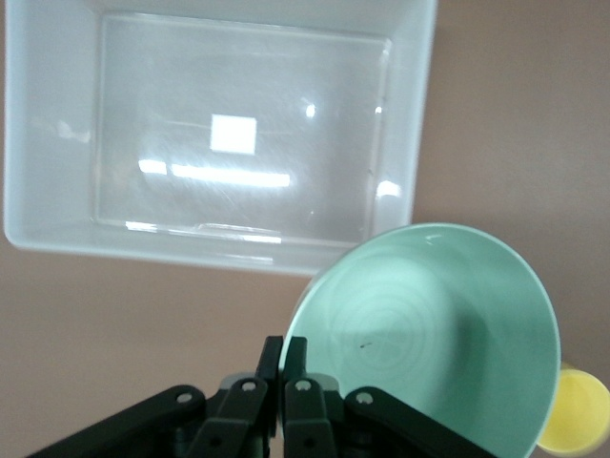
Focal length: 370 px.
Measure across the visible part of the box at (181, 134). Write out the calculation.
Real span ≈ 32.3 cm
Edge pixels: (6, 133), (418, 137)
Apparent span = √((418 - 6)² + (137 - 133)²) = 412 px
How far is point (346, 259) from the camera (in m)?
0.15
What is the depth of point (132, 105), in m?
0.38
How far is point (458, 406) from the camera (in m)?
0.18
